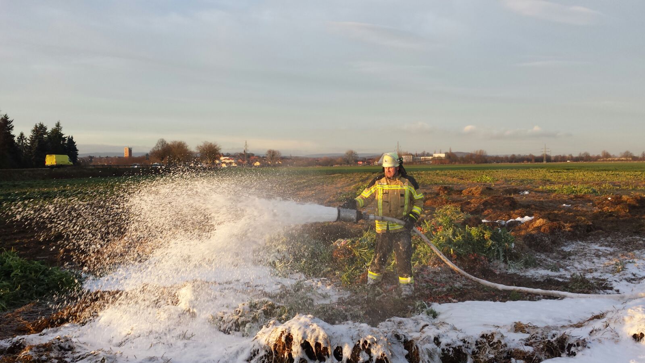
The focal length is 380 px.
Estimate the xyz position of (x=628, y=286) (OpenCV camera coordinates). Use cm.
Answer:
(594, 204, 731)

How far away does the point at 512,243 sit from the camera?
882 centimetres

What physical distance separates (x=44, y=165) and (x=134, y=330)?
2971 inches

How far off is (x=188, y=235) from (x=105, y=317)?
17.2 ft

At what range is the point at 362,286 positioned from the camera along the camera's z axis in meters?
7.25

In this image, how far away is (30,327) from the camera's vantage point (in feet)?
17.5

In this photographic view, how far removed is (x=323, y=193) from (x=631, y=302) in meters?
18.7

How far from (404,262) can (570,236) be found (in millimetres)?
6793

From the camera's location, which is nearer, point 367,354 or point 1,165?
point 367,354

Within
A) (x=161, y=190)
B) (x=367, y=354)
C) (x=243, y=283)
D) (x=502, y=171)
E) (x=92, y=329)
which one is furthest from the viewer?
(x=502, y=171)

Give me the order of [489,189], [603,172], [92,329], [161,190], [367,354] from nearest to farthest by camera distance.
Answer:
[367,354] → [92,329] → [161,190] → [489,189] → [603,172]

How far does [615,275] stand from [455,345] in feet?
18.9

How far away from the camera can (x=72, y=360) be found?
13.4 ft

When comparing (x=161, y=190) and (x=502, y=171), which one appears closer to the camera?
(x=161, y=190)

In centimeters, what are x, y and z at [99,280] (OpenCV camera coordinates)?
(-470, 208, 794)

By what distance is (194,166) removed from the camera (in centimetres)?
4403

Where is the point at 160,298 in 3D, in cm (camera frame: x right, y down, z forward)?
(-284, 205, 662)

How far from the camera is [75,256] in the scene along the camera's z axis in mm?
9805

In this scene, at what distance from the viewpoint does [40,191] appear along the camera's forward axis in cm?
2670

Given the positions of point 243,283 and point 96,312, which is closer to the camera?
point 96,312

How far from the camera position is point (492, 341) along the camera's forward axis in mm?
4387

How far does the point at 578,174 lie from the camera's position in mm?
41219

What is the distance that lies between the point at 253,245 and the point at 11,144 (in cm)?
7071
